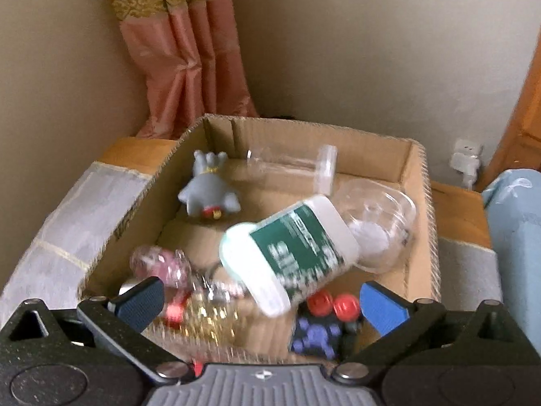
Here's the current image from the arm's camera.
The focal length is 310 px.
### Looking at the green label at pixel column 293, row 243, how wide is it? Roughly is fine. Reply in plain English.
The real-world width of the green label at pixel column 293, row 243 is close to 5 centimetres.

